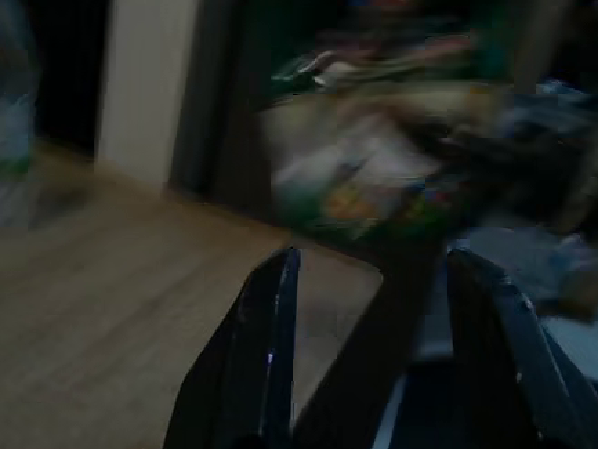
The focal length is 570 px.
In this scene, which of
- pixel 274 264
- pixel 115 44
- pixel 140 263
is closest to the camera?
pixel 274 264

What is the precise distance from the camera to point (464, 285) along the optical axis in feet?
0.30

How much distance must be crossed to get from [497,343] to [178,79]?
0.85m

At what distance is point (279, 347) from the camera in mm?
81

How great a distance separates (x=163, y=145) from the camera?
0.90 meters

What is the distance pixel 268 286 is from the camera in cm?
9.0

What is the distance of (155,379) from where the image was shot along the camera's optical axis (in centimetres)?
34.8

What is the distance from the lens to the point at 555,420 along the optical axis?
65mm

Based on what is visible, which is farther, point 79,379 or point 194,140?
point 194,140

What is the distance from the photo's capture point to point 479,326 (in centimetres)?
8.4

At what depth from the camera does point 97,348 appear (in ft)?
1.19

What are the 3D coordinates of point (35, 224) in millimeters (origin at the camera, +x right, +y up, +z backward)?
(-223, 0, -495)

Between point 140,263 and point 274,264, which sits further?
point 140,263

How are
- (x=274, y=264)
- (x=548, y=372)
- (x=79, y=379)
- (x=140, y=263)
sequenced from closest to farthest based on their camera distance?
1. (x=548, y=372)
2. (x=274, y=264)
3. (x=79, y=379)
4. (x=140, y=263)

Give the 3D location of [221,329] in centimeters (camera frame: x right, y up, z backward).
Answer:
(-1.1, -1.5, -8.4)

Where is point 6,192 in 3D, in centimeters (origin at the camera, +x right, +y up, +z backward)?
(-23.6, 2.6, -47.0)

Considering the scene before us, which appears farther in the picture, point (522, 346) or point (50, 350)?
point (50, 350)

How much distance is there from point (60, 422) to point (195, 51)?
68.6cm

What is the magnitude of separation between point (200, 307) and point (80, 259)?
10.8 cm

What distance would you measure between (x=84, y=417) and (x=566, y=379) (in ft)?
0.96

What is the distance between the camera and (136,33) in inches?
33.57

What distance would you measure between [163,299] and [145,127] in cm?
52.8

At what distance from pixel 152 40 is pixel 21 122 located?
1.442 ft
